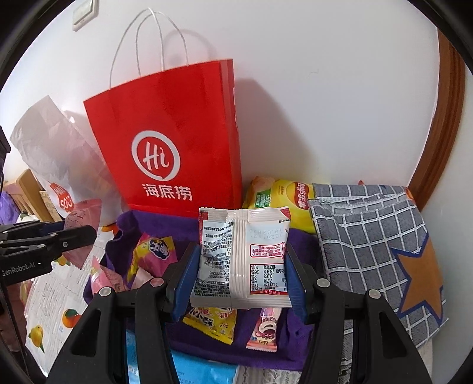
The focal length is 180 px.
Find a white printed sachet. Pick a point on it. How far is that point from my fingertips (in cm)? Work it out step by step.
Where the fingertips would meet: pixel (241, 251), depth ≈ 12.9 cm
White printed sachet: pixel (242, 256), depth ≈ 10.3 cm
Forward = object depth − fingertip depth = 10.3 − 12.9 = -2.6 cm
Right of the fingertips ≈ 0.0 cm
Down from the fingertips ≈ -0.4 cm
Total distance = √(forward² + right² + down²) = √((-2.6)² + 0.0² + (-0.4)²) = 2.6 cm
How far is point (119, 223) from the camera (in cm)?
29.2
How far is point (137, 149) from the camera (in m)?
0.23
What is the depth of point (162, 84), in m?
0.16
